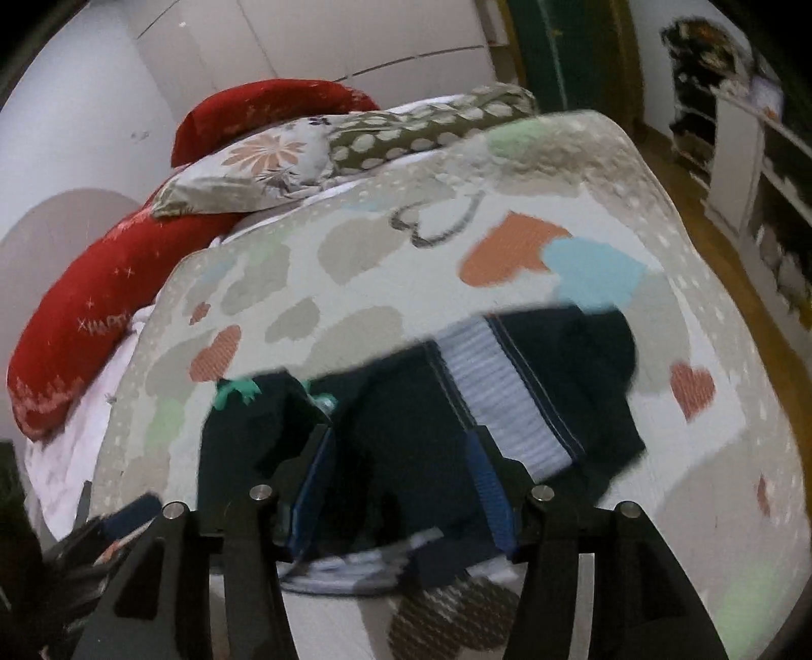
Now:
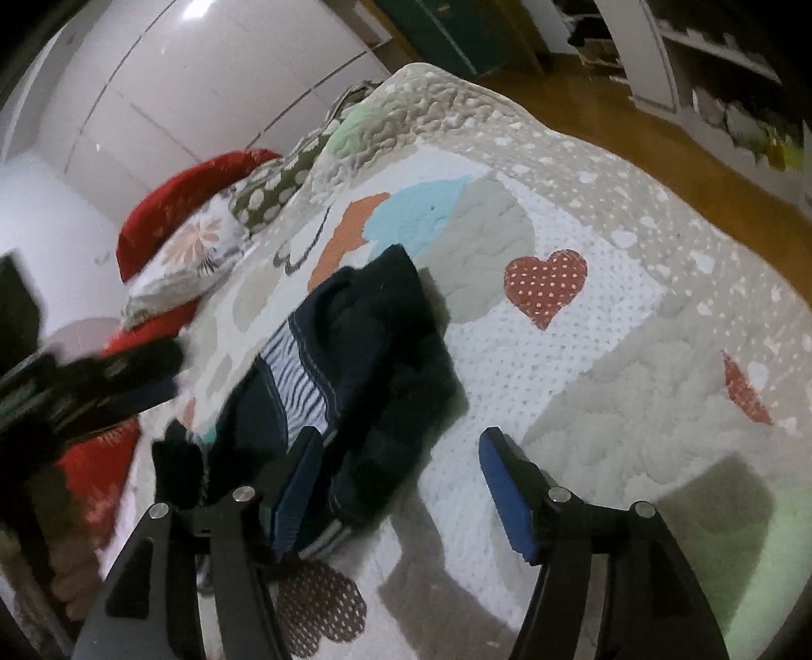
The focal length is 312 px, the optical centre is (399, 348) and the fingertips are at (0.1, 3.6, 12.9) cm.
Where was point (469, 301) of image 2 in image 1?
[646, 380]
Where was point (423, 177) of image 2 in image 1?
[604, 237]
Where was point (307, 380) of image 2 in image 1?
[526, 402]
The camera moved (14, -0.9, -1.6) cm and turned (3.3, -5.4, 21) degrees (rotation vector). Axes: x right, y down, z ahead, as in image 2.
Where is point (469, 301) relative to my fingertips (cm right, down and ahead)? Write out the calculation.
In image 1: (646, 380)
Lens distortion: too large to triangulate
Depth by eye: about 15.8 cm
Right of the camera = (x - centre x) * depth / focal length = (469 - 399) * 15.8 / 312 = 3.5 cm
Down from the camera = (y - centre y) * depth / focal length = (301 - 348) * 15.8 / 312 = -2.4 cm
Offset = (right, down, depth) - fingertips = (3.5, -2.4, 15.8) - (0.1, 3.6, 12.9) = (3.4, -6.0, 2.9) cm
Between the fingers? no
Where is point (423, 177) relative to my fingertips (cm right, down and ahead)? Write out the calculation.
In image 1: (604, 237)
Lens distortion: too large to triangulate
Depth by eye: about 23.2 cm
Right of the camera: about 1.9 cm
Down from the camera: about -14.3 cm
Offset = (right, down, depth) - fingertips = (1.9, -14.3, 23.2) - (0.1, 3.6, 12.9) = (1.8, -17.9, 10.3) cm
Between the fingers? no
